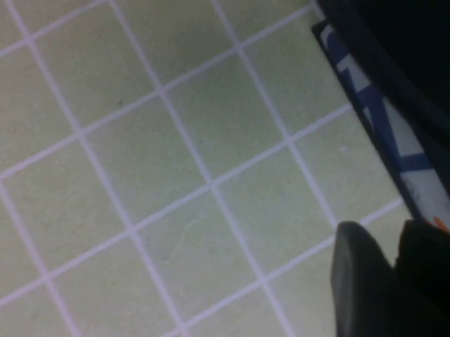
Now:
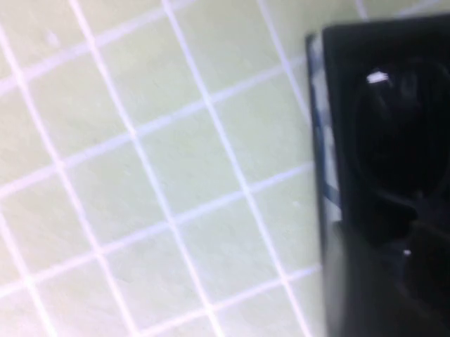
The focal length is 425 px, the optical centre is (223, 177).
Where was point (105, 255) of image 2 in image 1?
[139, 231]
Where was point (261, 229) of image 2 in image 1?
[310, 181]
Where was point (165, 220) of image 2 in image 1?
[204, 183]
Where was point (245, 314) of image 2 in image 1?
[304, 280]
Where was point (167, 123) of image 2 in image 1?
[198, 78]
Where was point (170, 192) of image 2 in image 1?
[207, 151]
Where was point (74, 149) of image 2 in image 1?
[96, 115]
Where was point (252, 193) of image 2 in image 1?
[295, 142]
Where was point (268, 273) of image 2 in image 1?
[322, 230]
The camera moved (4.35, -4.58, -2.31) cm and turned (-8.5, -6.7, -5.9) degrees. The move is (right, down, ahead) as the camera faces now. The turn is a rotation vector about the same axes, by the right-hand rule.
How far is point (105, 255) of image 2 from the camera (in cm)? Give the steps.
Same point in image 1: (139, 231)
Lens distortion: small
Without the rotation = (139, 231) rotated by (8.5, 6.7, 5.9) degrees = (188, 161)
Parallax in y = 161 - 255 = -94 px
Pixels from centre = 161 - 177 = -16 px
Depth = (focal length * move down - pixels from centre * move ahead) / parallax = (425 * (-4.58) - (-16) * (-2.31)) / (-94) = (-1946.5 - 36.96) / (-94) = -1983.46 / (-94) = 21.1 cm
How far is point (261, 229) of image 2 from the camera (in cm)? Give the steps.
Same point in image 1: (310, 181)
Lens distortion: small
Without the rotation = (310, 181) rotated by (8.5, 6.7, 5.9) degrees = (367, 129)
Parallax in x = 367 - 261 = 106 px
Pixels from centre = 367 - 223 = 144 px
Depth = (focal length * move right - pixels from centre * move ahead) / parallax = (425 * 4.35 - 144 * (-2.31)) / 106 = (1848.75 - (-332.64)) / 106 = 2181.39 / 106 = 20.6 cm
